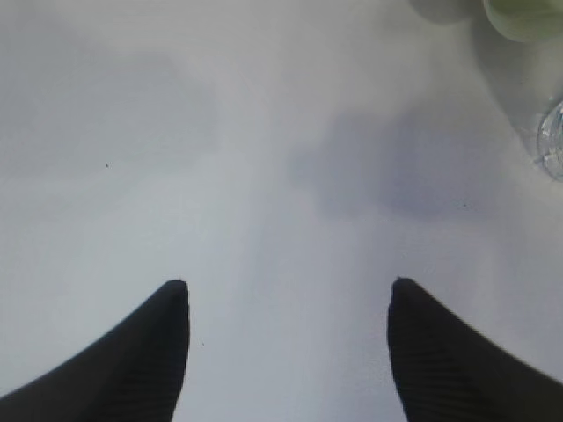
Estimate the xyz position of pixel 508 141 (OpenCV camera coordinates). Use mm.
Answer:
(139, -34, 269)

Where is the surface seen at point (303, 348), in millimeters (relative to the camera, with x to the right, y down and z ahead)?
(13, 91, 259)

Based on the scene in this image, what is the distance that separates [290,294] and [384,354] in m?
0.068

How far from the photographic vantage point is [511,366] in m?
0.078

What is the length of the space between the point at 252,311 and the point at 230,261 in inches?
1.29

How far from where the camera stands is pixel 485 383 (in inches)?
2.81

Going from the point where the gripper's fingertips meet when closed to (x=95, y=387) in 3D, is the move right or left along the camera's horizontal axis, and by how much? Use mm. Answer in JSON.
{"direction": "left", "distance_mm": 32}

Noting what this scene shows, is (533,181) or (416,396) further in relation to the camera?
(533,181)

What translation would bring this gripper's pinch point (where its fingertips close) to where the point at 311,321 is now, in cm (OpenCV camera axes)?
(1.6, 4.3, 13.9)

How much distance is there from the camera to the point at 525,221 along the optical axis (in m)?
0.269

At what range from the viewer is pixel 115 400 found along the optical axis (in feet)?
0.232

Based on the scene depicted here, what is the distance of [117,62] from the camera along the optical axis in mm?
252

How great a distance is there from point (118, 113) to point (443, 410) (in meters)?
0.227

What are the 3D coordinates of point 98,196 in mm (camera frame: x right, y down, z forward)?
(-105, 0, 250)

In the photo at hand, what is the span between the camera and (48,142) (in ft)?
0.815

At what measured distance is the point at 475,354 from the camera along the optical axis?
3.19 inches

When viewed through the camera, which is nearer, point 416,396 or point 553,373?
point 416,396

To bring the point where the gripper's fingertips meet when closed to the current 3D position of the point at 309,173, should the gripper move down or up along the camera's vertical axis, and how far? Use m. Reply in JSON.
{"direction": "up", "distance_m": 0.046}

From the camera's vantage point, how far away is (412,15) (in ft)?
0.871

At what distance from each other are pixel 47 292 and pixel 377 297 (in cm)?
19.2

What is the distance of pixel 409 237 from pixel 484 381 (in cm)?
19.7

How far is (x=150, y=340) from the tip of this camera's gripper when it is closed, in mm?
43

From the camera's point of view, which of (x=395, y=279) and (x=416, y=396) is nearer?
(x=416, y=396)

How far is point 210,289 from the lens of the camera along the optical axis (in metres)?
0.255

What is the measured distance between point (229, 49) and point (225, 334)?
0.552 ft
